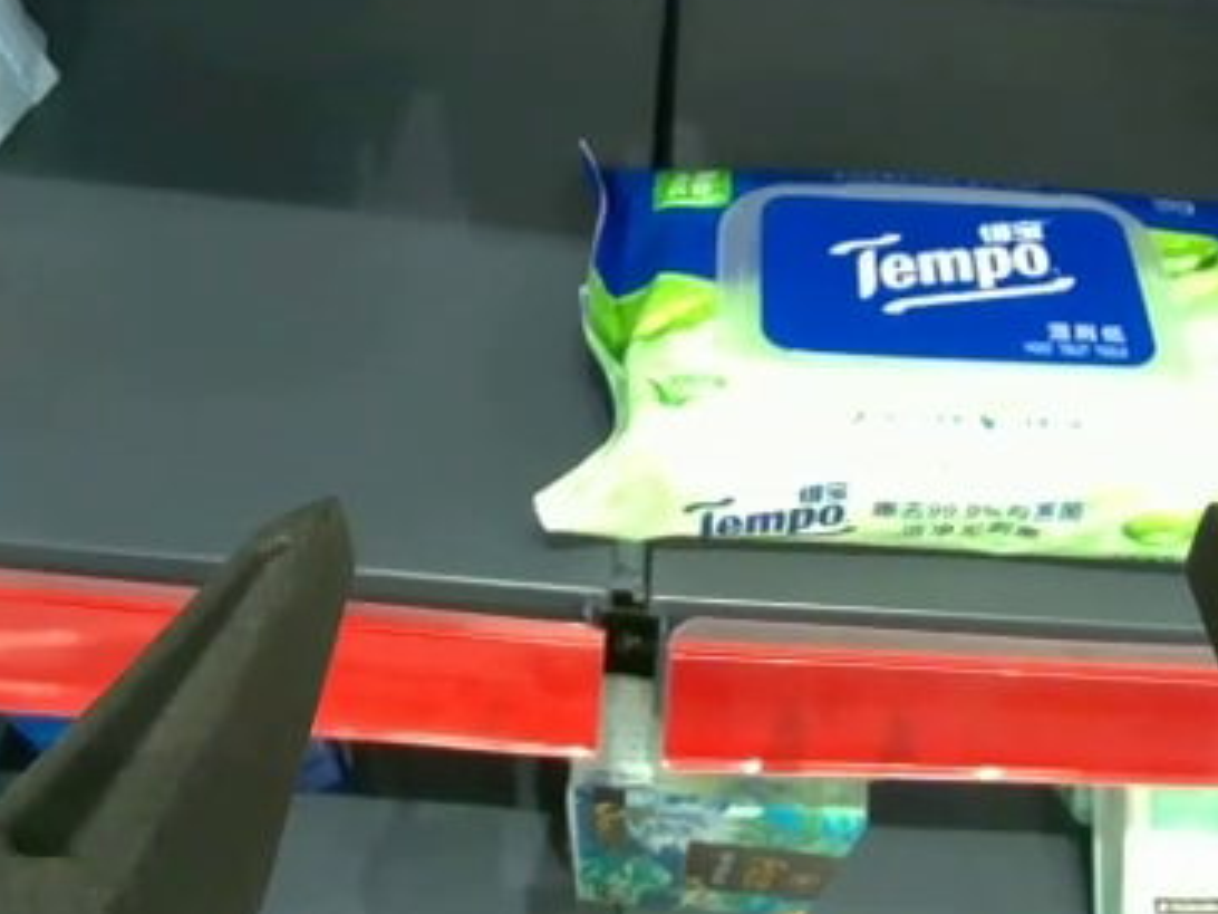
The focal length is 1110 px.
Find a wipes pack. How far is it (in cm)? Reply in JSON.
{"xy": [935, 363], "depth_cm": 27.1}
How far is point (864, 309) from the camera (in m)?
0.278
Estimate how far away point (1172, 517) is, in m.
0.283
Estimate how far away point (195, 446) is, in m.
0.301
